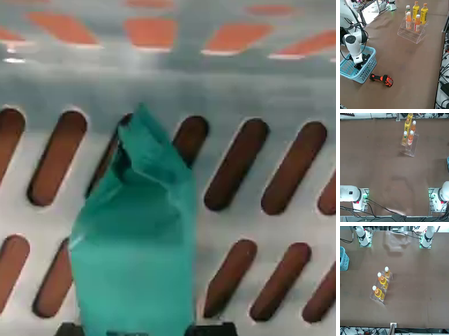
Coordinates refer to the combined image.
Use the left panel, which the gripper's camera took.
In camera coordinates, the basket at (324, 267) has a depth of 17.6 cm.
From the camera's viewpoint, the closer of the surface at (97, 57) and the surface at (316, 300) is the surface at (97, 57).
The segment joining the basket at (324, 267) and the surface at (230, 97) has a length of 7.8 cm.
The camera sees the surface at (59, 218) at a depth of 16.9 cm.
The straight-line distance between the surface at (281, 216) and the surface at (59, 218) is 8.5 cm.
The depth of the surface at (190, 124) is 16.3 cm.
